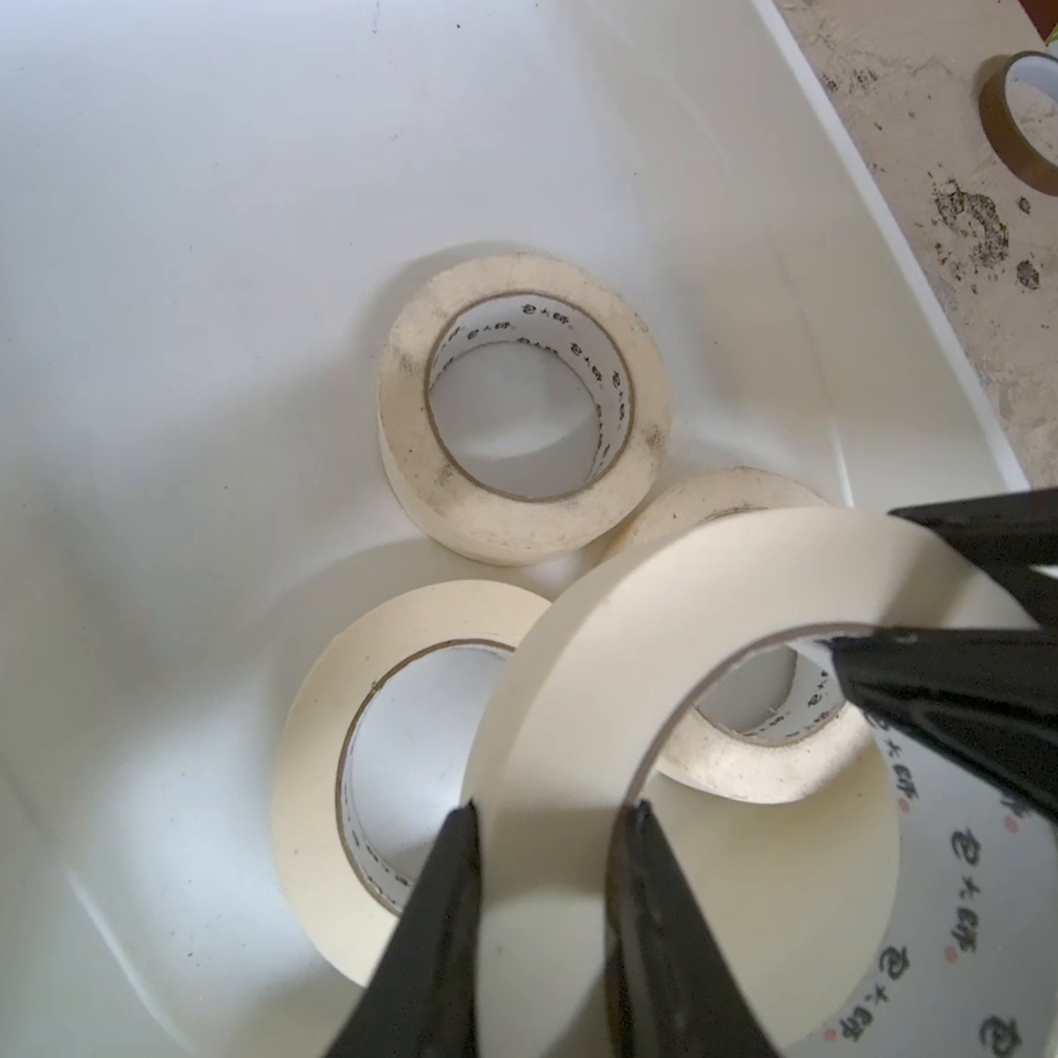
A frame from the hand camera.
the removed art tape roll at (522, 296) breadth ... 11.1 centimetres
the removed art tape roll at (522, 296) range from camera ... 24.4 centimetres
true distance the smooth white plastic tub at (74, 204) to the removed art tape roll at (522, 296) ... 17.9 centimetres
